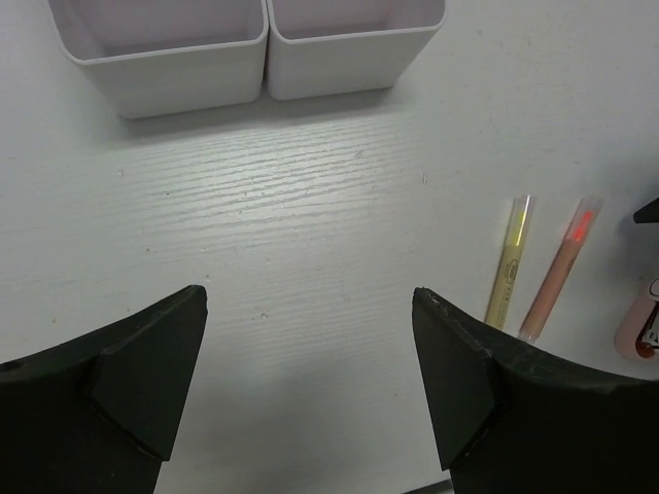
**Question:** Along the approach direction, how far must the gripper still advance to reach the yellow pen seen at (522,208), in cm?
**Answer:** ~12 cm.

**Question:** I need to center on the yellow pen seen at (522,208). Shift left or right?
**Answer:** Right.

